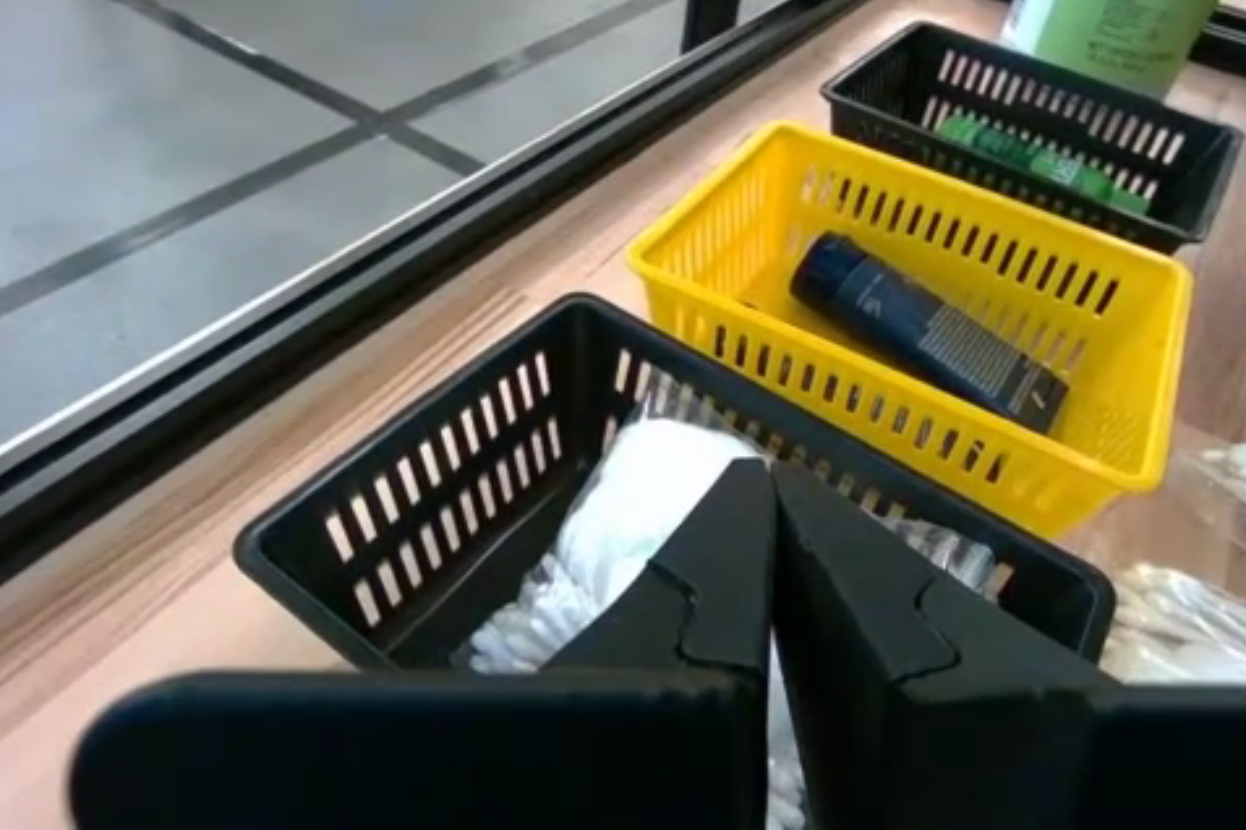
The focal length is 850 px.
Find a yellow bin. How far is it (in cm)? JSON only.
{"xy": [1067, 291], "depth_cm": 29.3}
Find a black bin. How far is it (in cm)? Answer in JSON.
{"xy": [933, 74], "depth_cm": 41.7}
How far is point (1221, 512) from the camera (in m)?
0.273
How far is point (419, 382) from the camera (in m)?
0.281
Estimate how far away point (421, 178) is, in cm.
185.8
